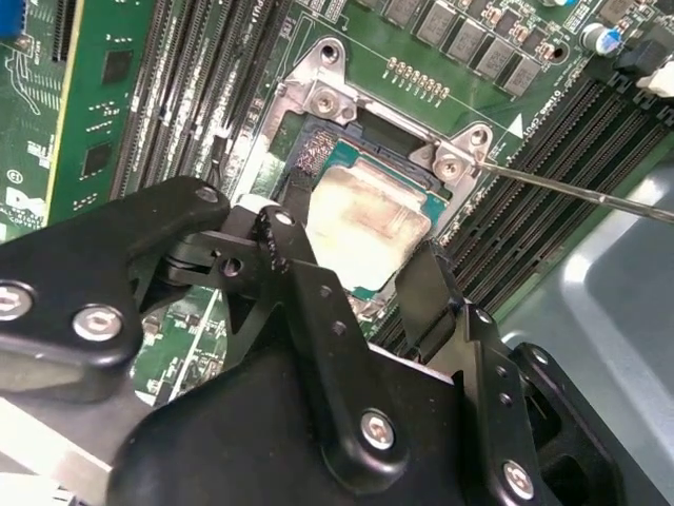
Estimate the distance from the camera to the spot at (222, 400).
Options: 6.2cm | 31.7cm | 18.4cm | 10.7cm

6.2cm

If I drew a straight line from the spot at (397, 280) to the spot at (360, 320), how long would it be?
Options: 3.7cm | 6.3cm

3.7cm

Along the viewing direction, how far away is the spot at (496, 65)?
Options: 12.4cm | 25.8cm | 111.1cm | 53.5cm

12.4cm

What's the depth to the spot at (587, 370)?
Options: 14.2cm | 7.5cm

14.2cm

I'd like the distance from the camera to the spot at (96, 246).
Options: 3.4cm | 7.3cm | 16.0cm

7.3cm

